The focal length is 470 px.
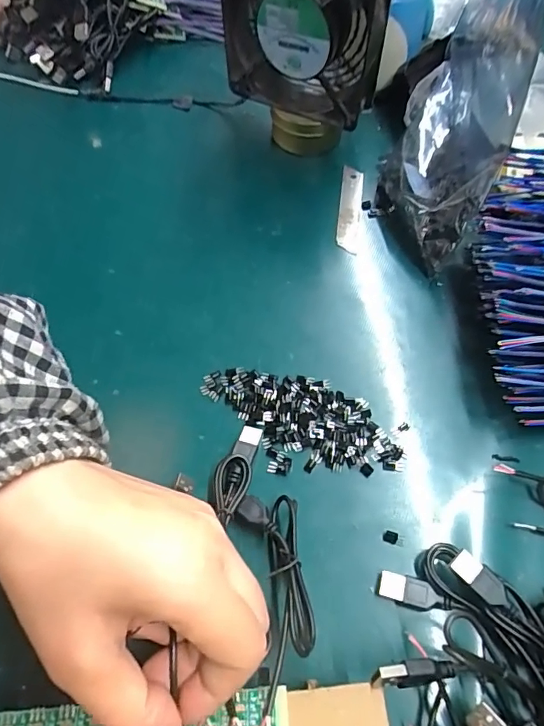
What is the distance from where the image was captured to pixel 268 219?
1.289 feet

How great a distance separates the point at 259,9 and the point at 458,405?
0.307 meters

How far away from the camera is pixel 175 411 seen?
1.017ft

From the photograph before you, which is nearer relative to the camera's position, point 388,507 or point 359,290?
point 388,507

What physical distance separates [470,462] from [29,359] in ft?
0.833

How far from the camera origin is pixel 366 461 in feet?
0.948

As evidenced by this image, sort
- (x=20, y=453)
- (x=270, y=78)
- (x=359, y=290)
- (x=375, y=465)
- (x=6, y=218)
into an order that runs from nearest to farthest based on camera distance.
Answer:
(x=20, y=453) < (x=375, y=465) < (x=359, y=290) < (x=270, y=78) < (x=6, y=218)

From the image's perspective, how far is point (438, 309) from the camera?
0.348 metres

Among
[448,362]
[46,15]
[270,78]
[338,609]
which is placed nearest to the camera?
[338,609]

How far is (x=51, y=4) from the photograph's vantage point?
452 millimetres

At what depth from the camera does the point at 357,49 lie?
0.366 m

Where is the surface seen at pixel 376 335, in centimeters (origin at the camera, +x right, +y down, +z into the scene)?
(7.4, -1.9, 33.3)

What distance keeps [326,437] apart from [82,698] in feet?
0.583

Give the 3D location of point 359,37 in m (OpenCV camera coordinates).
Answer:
(0.065, -0.239, 0.354)

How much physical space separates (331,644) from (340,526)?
0.059 metres

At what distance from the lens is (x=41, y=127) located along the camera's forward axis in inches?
20.53

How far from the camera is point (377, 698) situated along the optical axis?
20.2cm

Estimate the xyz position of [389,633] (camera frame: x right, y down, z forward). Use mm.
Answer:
(62, 143, 245)

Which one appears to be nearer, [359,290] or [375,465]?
[375,465]

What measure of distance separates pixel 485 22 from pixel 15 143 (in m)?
0.492

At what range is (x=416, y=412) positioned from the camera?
30.5cm

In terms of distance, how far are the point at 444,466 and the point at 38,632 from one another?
0.227m

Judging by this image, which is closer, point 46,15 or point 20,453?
point 20,453
